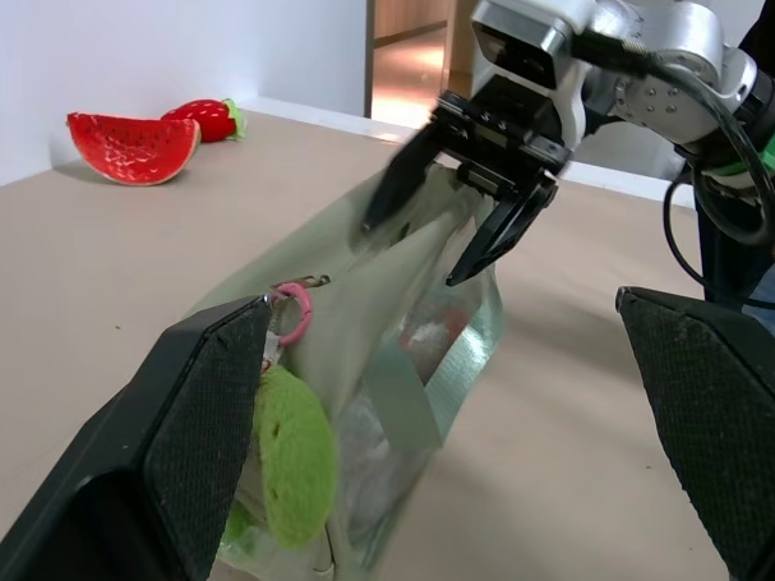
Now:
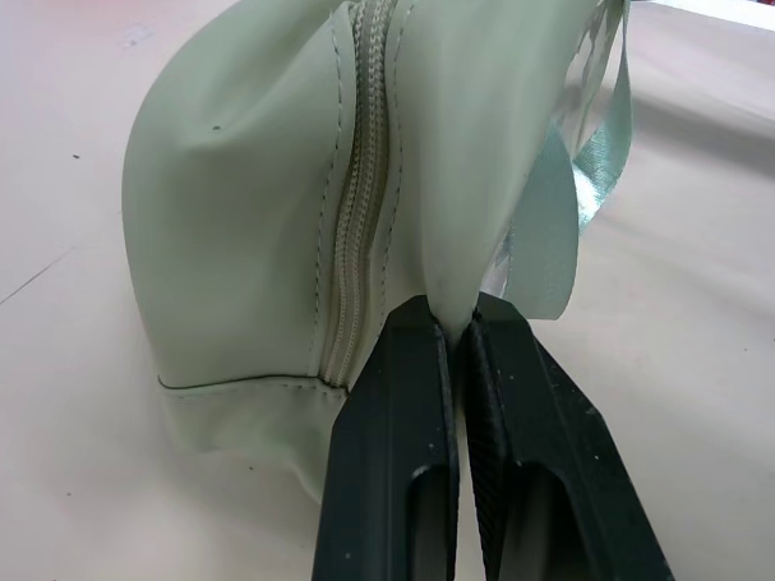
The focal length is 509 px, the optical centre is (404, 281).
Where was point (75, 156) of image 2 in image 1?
[117, 327]
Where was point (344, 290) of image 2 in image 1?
hidden
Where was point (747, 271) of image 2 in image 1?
[631, 405]
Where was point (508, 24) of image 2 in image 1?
[355, 297]
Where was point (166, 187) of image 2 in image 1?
hidden
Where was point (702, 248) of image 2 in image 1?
[596, 387]
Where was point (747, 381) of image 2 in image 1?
[619, 494]
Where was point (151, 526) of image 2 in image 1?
out of view
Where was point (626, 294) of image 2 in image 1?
[529, 426]
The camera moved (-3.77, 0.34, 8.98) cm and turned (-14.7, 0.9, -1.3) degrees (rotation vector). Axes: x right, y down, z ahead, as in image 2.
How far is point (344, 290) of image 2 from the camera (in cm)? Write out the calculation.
Same point in image 1: hidden, so can't triangulate
Estimated depth: about 11.2 cm
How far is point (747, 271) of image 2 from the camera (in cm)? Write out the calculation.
Same point in image 1: (631, 405)
Lens distortion: small
With the camera's turn undone = (631, 405) rotated by (14.7, -0.9, 1.3) degrees = (614, 276)
Parallax in x = 614 - 747 = -133 px
Pixels from centre = 614 - 404 = 210 px
Depth = (focal length * move right - pixels from centre * move ahead) / parallax = (509 * (-3.77) - 210 * 8.98) / (-133) = (-1918.93 - 1885.8) / (-133) = -3804.73 / (-133) = 28.6 cm
